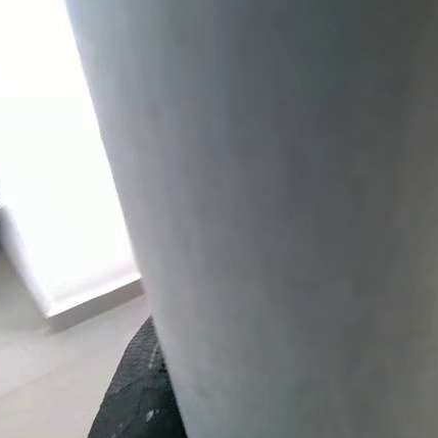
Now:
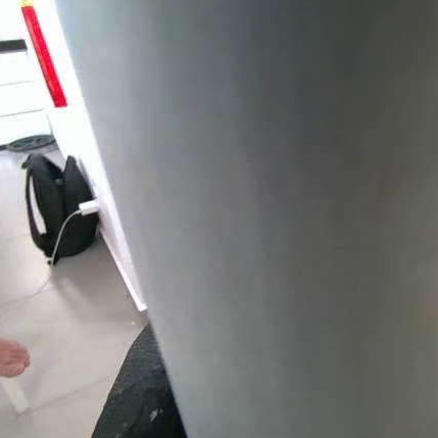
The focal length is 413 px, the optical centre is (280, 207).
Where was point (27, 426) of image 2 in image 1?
out of view
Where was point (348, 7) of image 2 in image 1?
out of view
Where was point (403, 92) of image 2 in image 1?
out of view
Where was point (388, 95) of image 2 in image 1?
out of view
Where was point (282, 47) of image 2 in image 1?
out of view
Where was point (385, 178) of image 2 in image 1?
out of view
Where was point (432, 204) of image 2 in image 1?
out of view
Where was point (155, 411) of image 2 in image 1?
on the gripper
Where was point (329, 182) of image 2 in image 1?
out of view
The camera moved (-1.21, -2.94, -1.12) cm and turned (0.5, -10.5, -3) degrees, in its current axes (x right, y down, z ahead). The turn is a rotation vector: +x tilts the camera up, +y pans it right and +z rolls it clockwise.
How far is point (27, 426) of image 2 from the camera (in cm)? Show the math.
Same point in image 1: out of view, so can't triangulate
Estimated depth ≈ 94.0 cm
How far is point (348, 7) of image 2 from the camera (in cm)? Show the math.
Same point in image 1: out of view, so can't triangulate
Estimated depth ≈ 4.1 cm
